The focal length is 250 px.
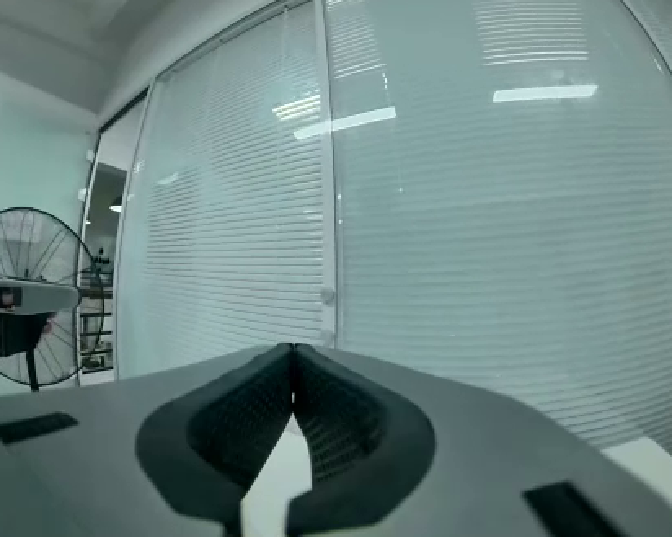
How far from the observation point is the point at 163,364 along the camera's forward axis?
81.2 cm

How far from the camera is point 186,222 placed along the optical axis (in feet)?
2.555

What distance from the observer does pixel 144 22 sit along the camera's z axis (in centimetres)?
102.5

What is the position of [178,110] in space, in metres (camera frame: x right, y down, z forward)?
(-0.722, -0.711, 0.839)

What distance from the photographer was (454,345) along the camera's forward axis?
19.82 inches

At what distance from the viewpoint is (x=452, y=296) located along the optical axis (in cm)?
50.4

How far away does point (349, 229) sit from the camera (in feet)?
1.887

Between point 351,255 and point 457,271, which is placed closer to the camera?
point 457,271

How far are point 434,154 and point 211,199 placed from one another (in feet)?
2.274

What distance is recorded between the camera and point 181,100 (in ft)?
2.739

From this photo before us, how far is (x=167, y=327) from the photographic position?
2.641 ft

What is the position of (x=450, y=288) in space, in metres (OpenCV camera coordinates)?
(0.239, 0.045, 0.505)

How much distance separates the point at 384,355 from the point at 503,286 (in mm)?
287

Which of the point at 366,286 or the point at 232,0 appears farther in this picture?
the point at 232,0

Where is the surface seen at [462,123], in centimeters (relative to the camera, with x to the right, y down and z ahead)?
(30.1, -31.7, 47.7)

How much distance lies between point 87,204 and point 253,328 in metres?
1.813

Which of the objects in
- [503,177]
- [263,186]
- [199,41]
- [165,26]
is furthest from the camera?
[165,26]

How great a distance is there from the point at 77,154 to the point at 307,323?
7.037 ft

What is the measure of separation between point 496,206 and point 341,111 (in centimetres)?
44.7

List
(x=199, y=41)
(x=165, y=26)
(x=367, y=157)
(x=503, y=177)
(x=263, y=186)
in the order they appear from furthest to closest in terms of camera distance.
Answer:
(x=165, y=26) > (x=199, y=41) > (x=263, y=186) > (x=367, y=157) > (x=503, y=177)

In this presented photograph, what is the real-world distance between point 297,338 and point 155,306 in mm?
640

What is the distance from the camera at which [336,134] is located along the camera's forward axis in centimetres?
58.0

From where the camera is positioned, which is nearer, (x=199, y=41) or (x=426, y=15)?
(x=426, y=15)
